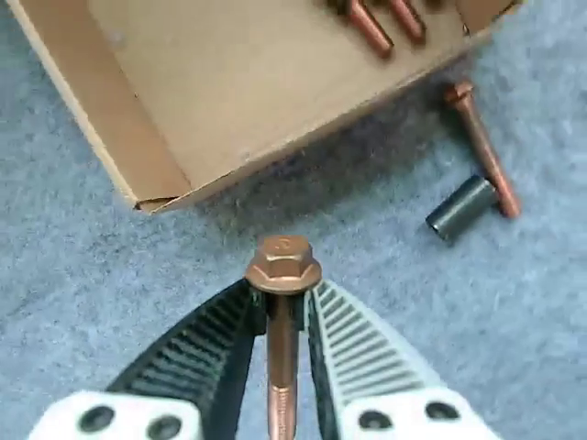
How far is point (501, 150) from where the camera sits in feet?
0.70

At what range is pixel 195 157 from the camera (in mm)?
225

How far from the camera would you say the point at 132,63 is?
0.22 m

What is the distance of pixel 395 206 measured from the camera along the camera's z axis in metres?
0.22

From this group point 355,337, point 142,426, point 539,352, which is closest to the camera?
point 142,426

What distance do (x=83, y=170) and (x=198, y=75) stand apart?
89mm

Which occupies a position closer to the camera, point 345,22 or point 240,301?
point 240,301

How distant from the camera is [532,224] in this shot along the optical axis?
0.711 feet

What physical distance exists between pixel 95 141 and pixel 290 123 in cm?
9.4

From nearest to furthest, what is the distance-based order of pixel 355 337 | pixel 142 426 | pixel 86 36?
1. pixel 142 426
2. pixel 355 337
3. pixel 86 36

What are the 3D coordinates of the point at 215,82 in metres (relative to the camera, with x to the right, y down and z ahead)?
(-0.041, -0.072, 0.217)

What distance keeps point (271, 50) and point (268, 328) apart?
5.85 inches

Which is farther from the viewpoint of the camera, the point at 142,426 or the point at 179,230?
the point at 179,230

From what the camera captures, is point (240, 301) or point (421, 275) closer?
point (240, 301)

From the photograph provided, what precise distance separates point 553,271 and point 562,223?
2.6cm

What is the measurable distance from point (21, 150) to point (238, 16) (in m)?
0.15

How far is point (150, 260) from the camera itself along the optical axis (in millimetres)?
241

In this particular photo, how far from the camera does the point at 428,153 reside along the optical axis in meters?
0.22

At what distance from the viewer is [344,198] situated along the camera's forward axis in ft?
0.74

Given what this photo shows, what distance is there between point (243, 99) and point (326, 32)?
5.3cm

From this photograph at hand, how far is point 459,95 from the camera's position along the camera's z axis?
19.8cm

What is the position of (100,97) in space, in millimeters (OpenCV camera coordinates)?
(-88, -55, 189)

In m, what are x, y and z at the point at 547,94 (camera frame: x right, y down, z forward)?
(0.126, -0.062, 0.205)
